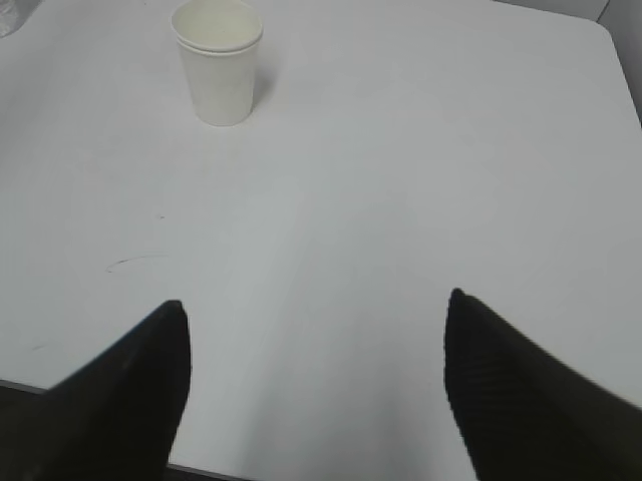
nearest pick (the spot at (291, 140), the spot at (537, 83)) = the spot at (291, 140)
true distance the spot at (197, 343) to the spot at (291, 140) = 211 millimetres
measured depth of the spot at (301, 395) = 325 millimetres
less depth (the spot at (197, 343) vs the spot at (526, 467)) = the spot at (526, 467)
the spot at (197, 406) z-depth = 312 millimetres
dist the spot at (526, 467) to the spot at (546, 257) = 371 millimetres
